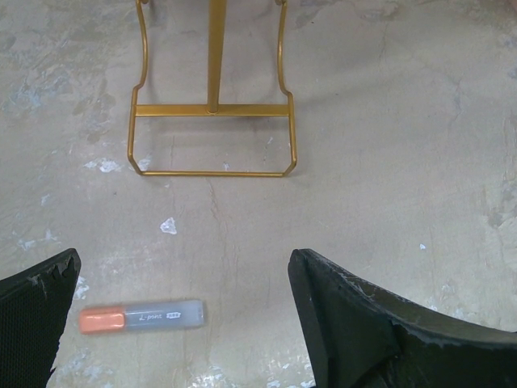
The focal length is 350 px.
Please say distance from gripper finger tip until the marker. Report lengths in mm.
195

